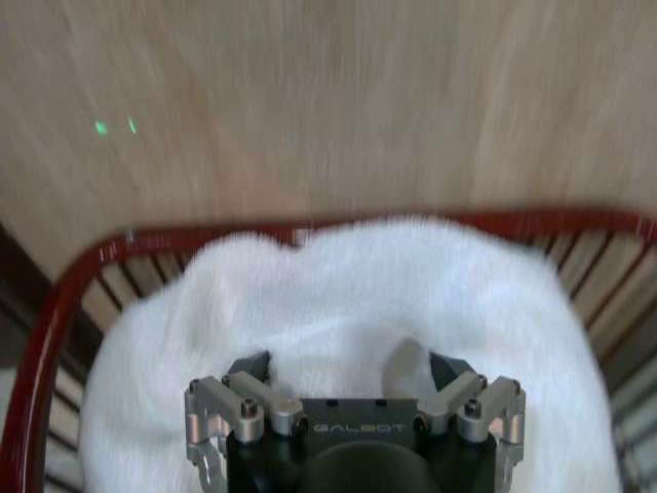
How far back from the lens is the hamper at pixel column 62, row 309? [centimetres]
approximately 22.1 centimetres
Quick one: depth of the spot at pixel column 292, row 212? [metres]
approximately 0.231 metres
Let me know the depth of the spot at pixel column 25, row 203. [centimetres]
approximately 21.5 centimetres
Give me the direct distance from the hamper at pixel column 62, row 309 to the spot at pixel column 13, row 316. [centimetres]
approximately 8.2 centimetres
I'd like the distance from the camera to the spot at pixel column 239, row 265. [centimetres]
approximately 21.0 centimetres
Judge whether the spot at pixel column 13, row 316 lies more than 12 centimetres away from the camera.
yep
